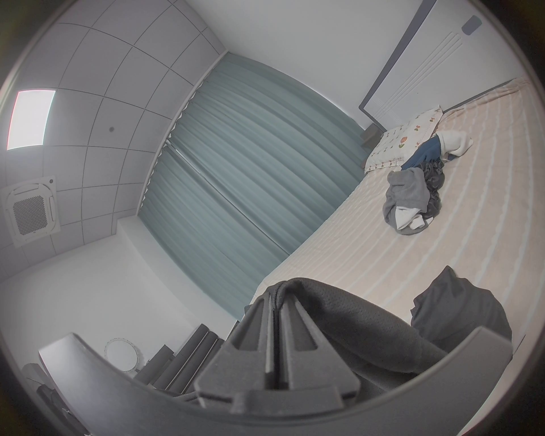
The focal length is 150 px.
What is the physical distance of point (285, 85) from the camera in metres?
1.395

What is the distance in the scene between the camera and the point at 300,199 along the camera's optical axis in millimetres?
1644

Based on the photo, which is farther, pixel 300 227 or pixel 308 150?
pixel 300 227

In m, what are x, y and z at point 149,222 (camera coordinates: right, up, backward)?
(-2.321, -0.087, -2.297)

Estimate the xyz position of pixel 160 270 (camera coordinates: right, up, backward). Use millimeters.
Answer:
(-1870, -887, -2030)

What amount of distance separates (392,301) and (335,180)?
57.15 inches

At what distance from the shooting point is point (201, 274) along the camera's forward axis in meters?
2.221

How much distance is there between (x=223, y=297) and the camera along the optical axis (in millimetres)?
2222

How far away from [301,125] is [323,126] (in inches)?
9.66

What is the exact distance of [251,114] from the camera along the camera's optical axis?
1549 mm

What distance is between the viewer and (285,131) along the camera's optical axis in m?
1.520

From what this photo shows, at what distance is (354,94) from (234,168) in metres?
1.510

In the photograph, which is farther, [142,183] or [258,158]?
[142,183]

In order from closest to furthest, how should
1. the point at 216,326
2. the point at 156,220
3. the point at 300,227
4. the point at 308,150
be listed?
the point at 308,150, the point at 300,227, the point at 216,326, the point at 156,220

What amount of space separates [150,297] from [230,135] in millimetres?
2778

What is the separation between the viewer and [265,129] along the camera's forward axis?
5.115 ft

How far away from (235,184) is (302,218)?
912 millimetres

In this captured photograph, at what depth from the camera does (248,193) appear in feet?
5.780

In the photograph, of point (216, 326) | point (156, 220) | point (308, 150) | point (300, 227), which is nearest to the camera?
point (308, 150)

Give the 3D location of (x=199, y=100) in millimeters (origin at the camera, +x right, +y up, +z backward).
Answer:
(-1056, 1702, -1638)

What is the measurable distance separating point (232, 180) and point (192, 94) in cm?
154.3

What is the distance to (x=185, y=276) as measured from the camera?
228.2 centimetres

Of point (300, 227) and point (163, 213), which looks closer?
point (300, 227)
